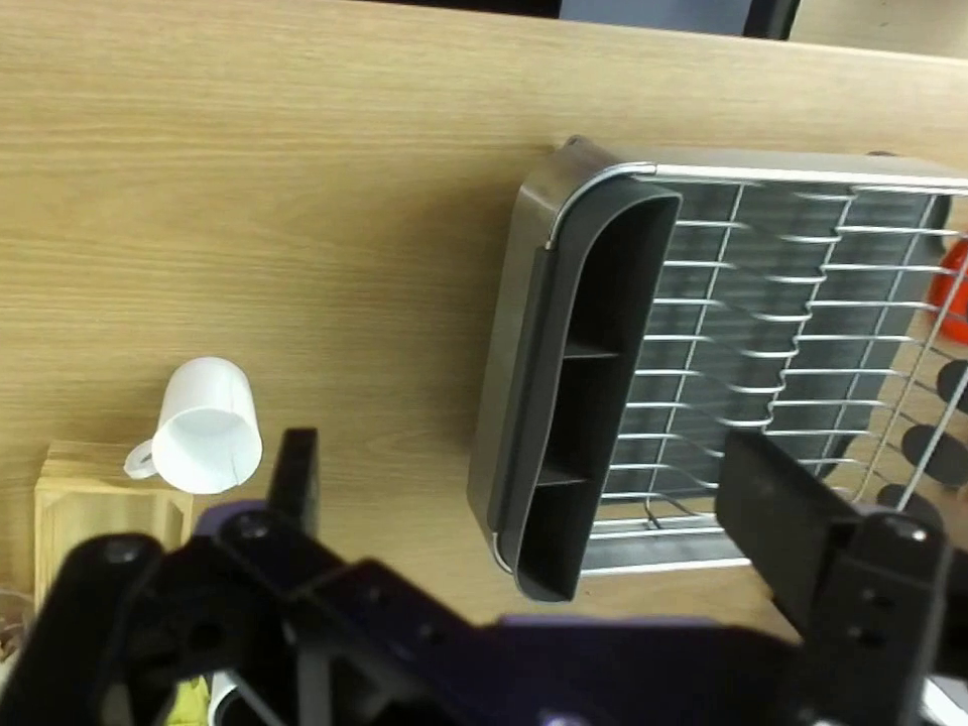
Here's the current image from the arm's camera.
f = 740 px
The physical width of the white cup @ <200, 452> comes out to 0.08 m.
The distance from the camera to the white cup @ <200, 452> is 0.52 m.
